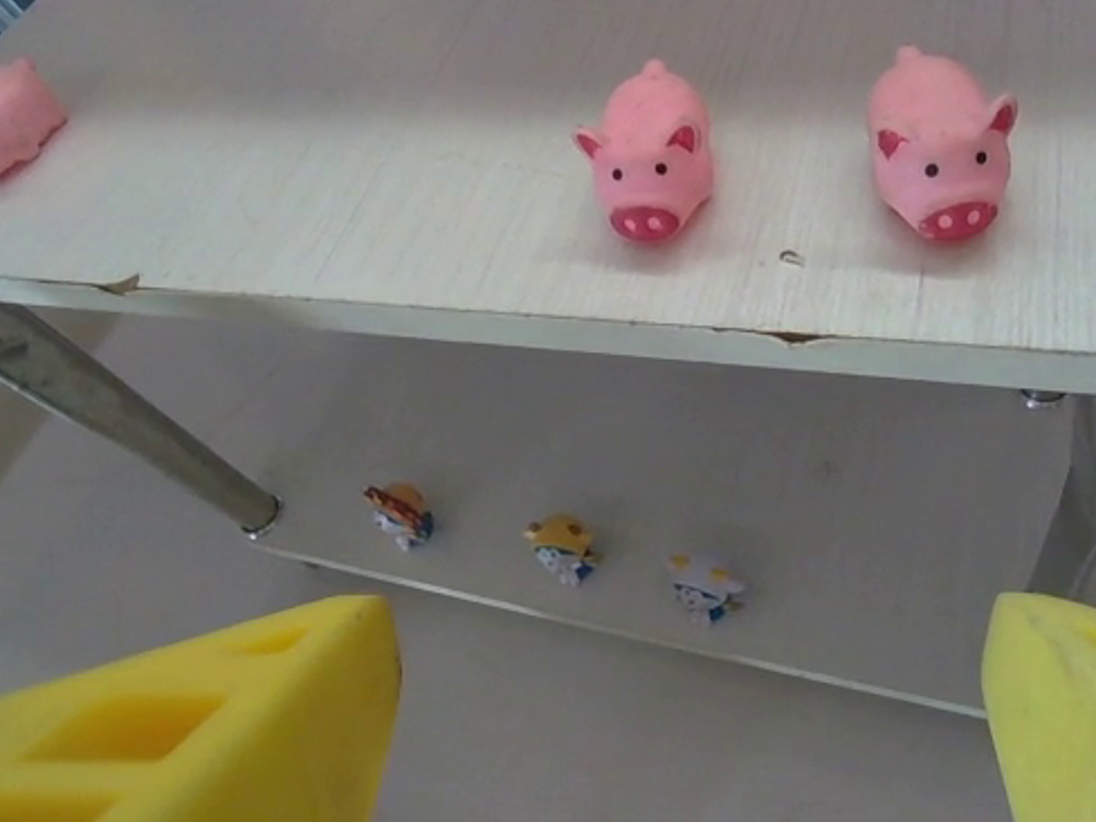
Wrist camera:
the small figurine @ (560, 537) real width: 2.9 centimetres
farthest of the pink pig toy @ (650, 153) and the top board @ (315, 133): The top board
the pink pig toy @ (650, 153) real width: 3.7 centimetres
the small figurine @ (560, 537) depth (from camera): 46.4 centimetres
